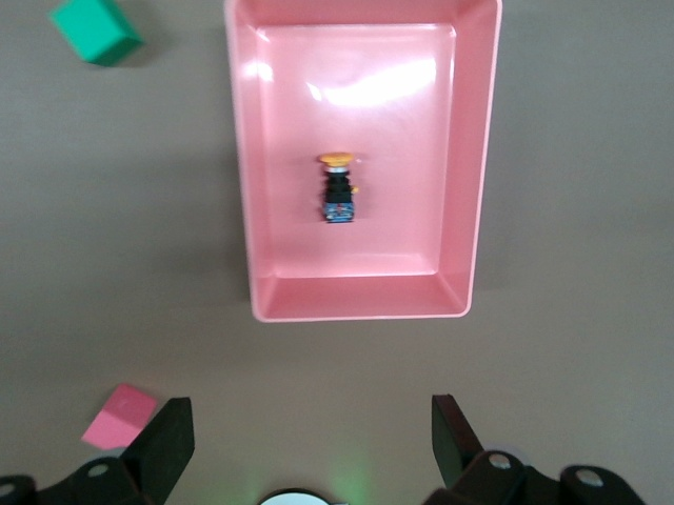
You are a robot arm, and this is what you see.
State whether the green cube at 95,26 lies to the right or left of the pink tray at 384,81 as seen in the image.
left
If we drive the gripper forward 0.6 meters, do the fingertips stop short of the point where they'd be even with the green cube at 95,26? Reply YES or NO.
NO.
